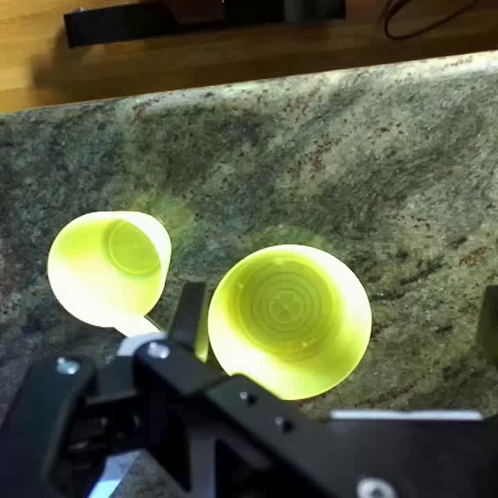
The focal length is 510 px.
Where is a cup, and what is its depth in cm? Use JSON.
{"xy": [290, 317], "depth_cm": 41.5}
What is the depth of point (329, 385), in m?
0.381
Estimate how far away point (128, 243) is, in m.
0.409
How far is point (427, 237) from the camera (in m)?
0.405
